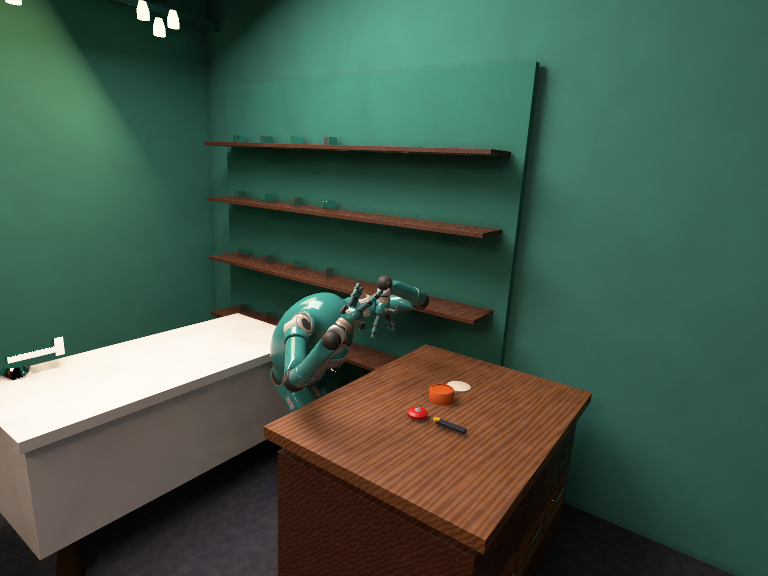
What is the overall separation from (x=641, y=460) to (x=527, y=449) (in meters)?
1.00

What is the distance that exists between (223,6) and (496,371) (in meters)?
3.31

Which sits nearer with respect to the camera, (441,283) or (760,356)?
(760,356)

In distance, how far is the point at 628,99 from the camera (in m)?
2.20

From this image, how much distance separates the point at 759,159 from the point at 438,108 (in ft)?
4.90

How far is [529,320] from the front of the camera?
2.65 metres

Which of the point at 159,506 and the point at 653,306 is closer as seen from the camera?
the point at 653,306

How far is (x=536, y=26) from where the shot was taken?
2.37 metres

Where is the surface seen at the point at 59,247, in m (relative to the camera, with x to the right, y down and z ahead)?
(-2.169, -0.271, 3.239)

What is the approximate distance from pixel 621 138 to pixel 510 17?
83.7 centimetres

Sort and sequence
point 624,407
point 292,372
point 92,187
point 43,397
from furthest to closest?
point 92,187 > point 624,407 > point 43,397 > point 292,372

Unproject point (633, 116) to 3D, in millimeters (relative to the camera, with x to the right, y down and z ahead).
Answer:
(1131, -777, 2197)

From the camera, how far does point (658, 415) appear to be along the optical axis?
2.35 meters

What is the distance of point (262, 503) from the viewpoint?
2.58 metres

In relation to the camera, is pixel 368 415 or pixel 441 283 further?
pixel 441 283

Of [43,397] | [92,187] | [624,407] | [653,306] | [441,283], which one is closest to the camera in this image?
[43,397]

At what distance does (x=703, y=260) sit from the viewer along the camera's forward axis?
2133mm

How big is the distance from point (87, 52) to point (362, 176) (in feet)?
6.50

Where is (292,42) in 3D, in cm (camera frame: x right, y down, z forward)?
(-62.3, -167.3, 330.3)

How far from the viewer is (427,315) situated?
2956mm

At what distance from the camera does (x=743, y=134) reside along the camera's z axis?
1.98 m

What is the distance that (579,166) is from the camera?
2367mm

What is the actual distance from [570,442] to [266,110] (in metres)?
2.89
